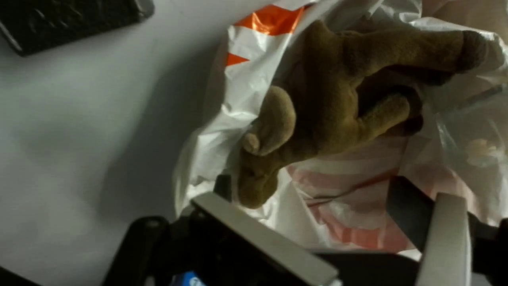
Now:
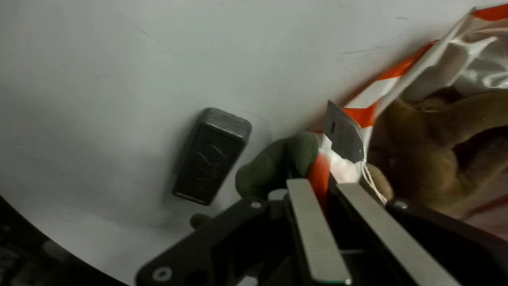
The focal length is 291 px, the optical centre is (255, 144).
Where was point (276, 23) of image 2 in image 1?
out of view
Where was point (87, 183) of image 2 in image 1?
out of view
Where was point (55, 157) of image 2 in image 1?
out of view
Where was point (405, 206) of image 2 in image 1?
on the gripper
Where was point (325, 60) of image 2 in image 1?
out of view
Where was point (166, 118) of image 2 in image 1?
out of view
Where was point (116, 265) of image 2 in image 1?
out of view
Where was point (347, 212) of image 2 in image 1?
on the gripper
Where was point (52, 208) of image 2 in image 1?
out of view
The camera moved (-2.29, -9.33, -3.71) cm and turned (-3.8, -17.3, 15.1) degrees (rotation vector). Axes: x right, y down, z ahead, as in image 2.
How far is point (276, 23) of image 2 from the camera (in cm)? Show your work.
Same point in image 1: out of view, so can't triangulate
Depth by eye ≈ 23.1 cm
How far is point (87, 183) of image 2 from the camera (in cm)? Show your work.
Same point in image 1: out of view, so can't triangulate
Depth by eye ≈ 40.2 cm
